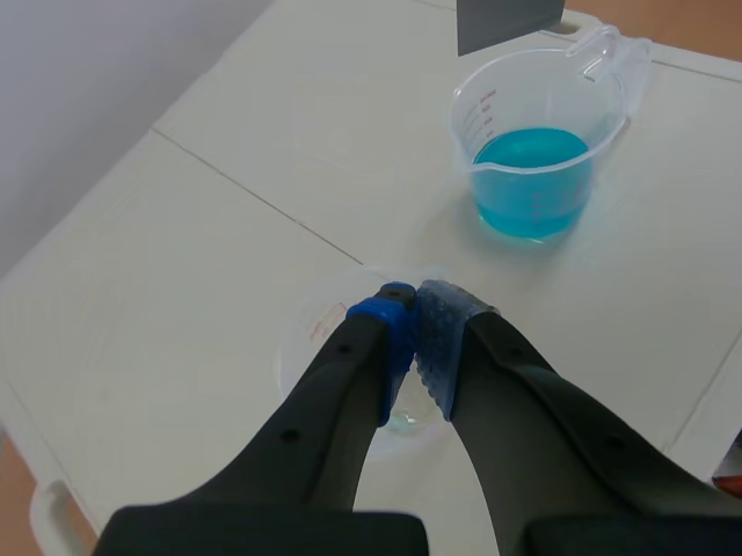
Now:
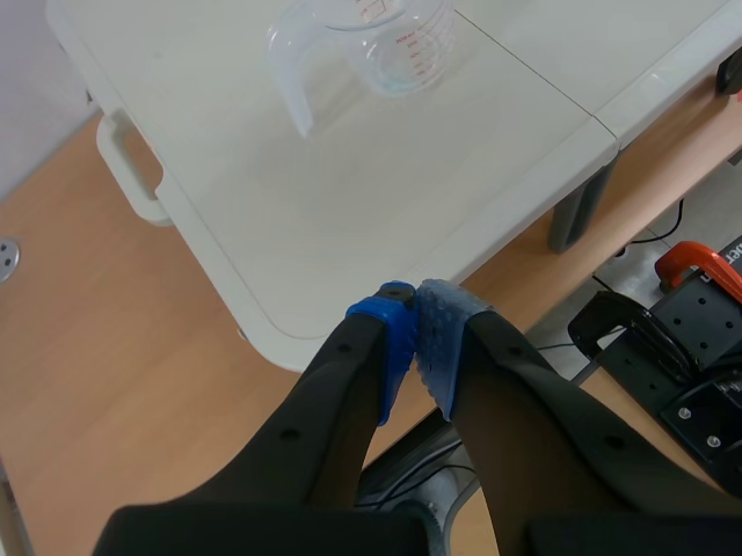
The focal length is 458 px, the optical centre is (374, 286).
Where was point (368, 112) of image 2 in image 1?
[378, 468]
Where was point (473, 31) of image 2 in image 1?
hidden
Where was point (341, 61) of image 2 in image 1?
hidden
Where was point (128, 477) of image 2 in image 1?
out of view
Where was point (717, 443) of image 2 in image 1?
out of view
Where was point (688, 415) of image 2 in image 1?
out of view
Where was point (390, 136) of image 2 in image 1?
[414, 502]
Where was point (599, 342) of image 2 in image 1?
out of view
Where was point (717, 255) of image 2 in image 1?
out of view
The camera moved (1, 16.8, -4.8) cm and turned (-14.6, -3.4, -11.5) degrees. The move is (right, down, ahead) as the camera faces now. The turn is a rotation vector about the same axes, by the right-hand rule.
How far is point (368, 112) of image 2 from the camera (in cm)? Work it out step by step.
Same point in image 1: (378, 468)
Lens distortion: small
With the camera's turn undone = (378, 468) rotated by (14.6, 3.4, 11.5) degrees = (381, 344)
Disparity in y = 344 - 112 = 232 px
Pixels from centre = 344 - 286 = 58 px
Depth = (focal length · move down - pixels from centre · move ahead) / disparity = (458 · 16.8 - 58 · (-4.8)) / 232 = (7694.4 - (-278.4)) / 232 = 7972.8 / 232 = 34.4 cm
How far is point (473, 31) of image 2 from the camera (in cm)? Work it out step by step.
Same point in image 1: hidden, so can't triangulate
Depth ≈ 33.1 cm
